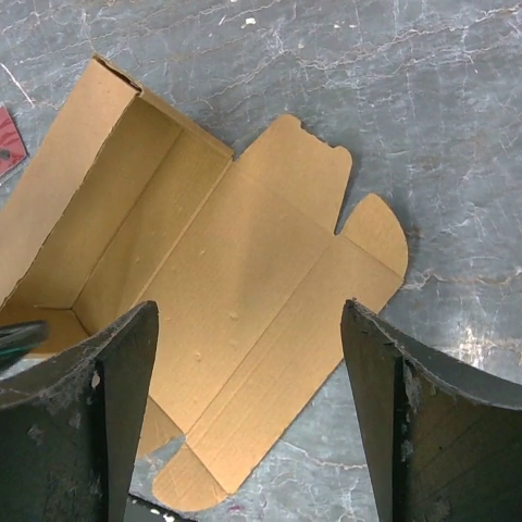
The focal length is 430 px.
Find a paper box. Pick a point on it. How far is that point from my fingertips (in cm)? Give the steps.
Where the fingertips would meet: at (248, 313), depth ≈ 14.9 cm
Paper box: at (132, 207), depth ≈ 32.3 cm
Forward = object depth − fingertip depth = 32.3 − 14.9 = 17.4 cm
Right of the fingertips ≈ -9.1 cm
Down from the fingertips ≈ -6.0 cm
Distance = √(forward² + right² + down²) = √(17.4² + (-9.1)² + (-6.0)²) = 20.5 cm
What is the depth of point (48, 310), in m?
0.315
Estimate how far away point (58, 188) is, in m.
0.230
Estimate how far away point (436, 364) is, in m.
0.090
